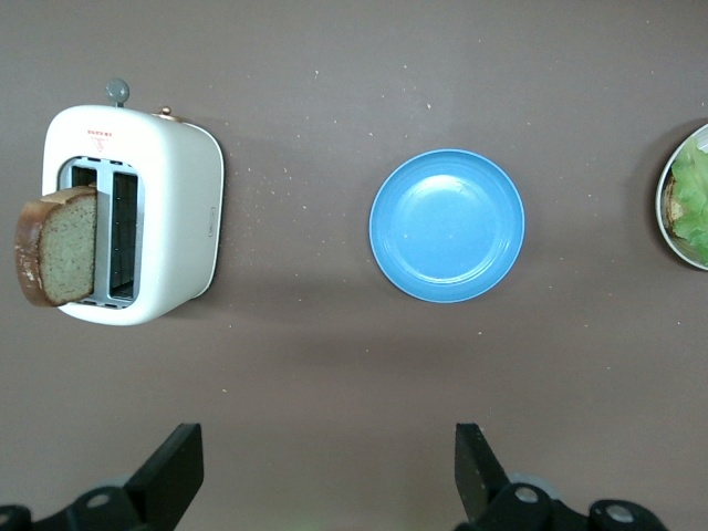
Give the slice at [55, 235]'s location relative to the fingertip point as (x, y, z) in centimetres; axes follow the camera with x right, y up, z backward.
[-25.6, 9.3, -21.0]

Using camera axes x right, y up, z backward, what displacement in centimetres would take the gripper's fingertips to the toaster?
[-18.8, 16.3, -24.9]

